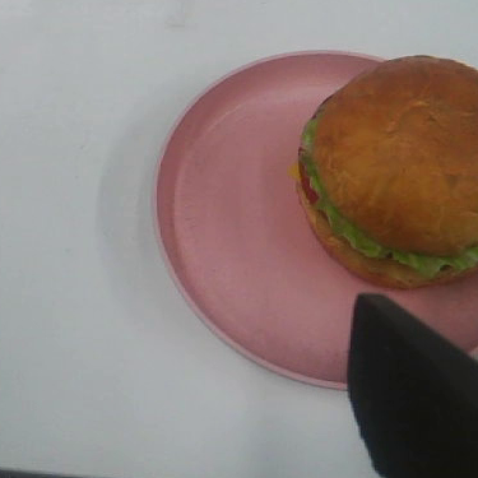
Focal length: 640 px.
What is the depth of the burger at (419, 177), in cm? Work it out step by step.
Actual size ≈ 11.0 cm
Endpoints: (367, 72), (467, 273)
Size in pixels = sqrt((467 - 367)^2 + (273 - 72)^2) = 225 px
Distance = focal length * actual size / size in pixels = 640 * 11.0 / 225 = 31.3 cm
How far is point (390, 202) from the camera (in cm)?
29.6
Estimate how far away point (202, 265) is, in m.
0.368
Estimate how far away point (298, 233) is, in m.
0.376
